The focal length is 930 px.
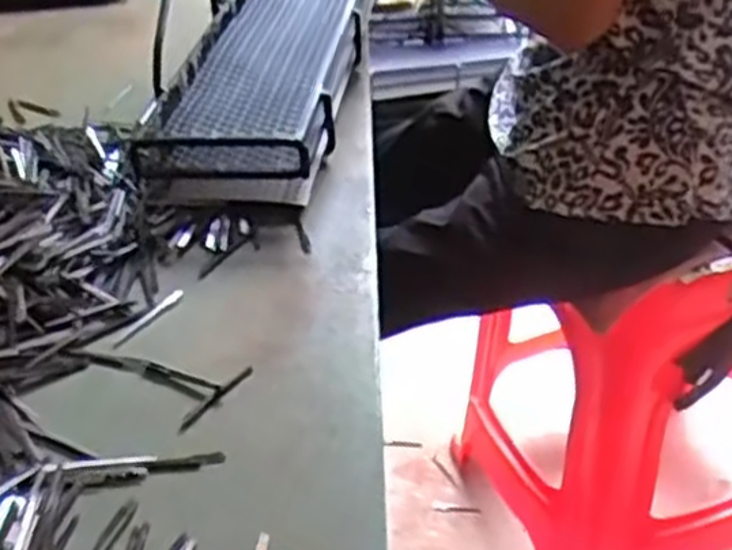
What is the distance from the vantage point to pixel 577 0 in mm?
813

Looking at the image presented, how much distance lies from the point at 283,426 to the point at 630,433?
1.843 ft

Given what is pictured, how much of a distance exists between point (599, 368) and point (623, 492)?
175 millimetres

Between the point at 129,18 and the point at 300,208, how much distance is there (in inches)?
22.95

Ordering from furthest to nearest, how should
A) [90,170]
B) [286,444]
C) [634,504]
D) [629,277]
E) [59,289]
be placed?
[634,504]
[629,277]
[90,170]
[59,289]
[286,444]

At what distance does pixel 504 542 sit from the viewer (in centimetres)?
128.3

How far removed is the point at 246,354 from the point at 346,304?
0.295 feet

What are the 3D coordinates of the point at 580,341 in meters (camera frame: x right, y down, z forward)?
(0.226, 0.070, 0.977)

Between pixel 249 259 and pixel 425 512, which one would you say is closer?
pixel 249 259

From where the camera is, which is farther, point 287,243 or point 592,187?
point 592,187

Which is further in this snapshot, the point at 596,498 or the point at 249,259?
the point at 596,498

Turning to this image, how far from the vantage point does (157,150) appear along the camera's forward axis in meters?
0.798

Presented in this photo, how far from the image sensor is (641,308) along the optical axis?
0.937 m

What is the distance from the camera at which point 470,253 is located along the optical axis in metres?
0.914

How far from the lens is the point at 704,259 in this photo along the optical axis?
0.937 m

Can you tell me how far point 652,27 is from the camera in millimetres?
812

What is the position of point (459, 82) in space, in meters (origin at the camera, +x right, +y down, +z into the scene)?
(0.222, -0.457, 2.215)

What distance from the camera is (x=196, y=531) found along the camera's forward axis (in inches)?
20.23

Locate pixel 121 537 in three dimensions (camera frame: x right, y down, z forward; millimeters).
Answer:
(-134, 144, 516)

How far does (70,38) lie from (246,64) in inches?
15.60

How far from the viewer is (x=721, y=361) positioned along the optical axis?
0.967 meters

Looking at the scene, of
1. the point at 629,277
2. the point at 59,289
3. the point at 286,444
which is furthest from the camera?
the point at 629,277

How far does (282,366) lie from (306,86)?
327 millimetres
